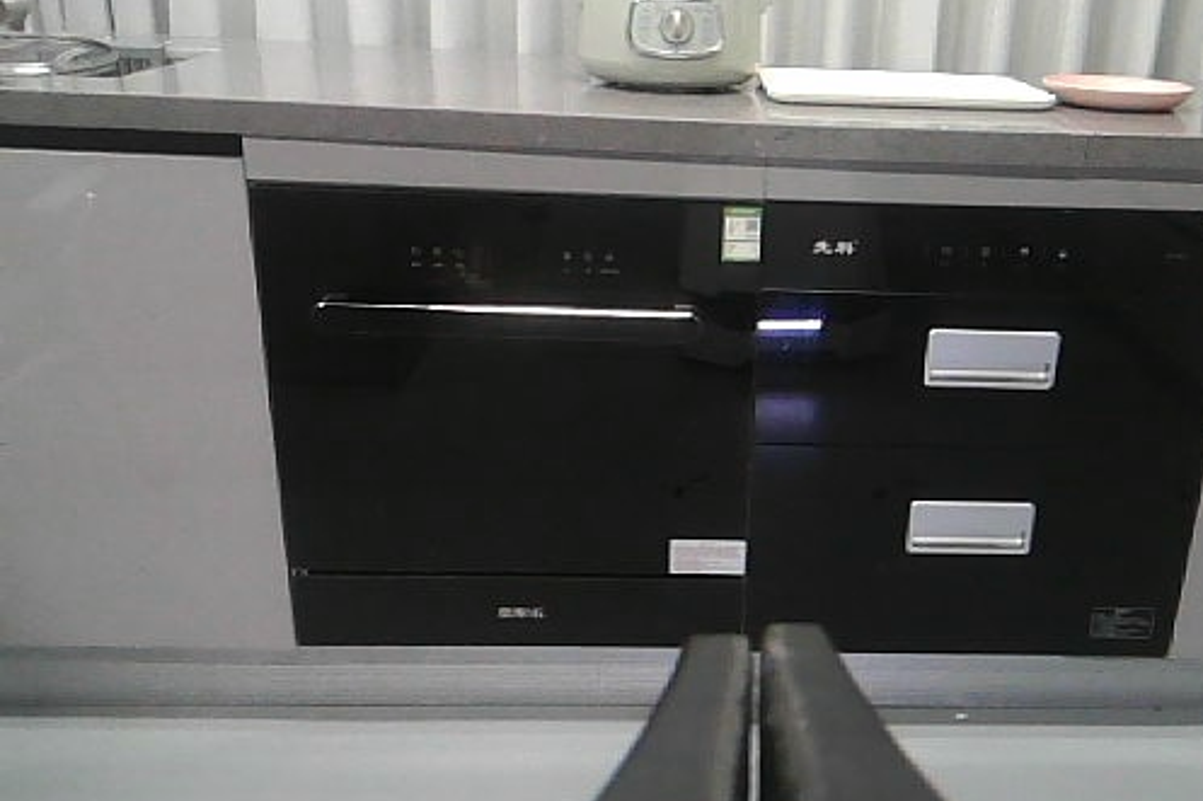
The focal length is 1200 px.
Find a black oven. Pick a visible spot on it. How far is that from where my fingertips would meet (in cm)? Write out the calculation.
Where the fingertips would meet: at (749, 710), depth ≈ 12.0 cm
Black oven: at (494, 439), depth ≈ 146.9 cm
Ahead = object depth - fingertip depth = 146.9 - 12.0 = 134.9 cm
Right of the fingertips ≈ -30.7 cm
Down from the fingertips ≈ 0.5 cm
Straight-line distance = sqrt(ahead^2 + right^2 + down^2) = sqrt(134.9^2 + (-30.7)^2 + 0.5^2) = 138.4 cm
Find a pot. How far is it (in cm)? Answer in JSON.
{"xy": [671, 27], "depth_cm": 157.4}
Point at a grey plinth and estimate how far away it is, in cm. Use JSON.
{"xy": [243, 678], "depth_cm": 159.1}
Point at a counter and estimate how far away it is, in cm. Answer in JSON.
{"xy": [146, 110], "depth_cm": 130.9}
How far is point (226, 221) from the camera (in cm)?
134.8
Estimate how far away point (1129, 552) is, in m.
1.608
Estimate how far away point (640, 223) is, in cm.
139.9
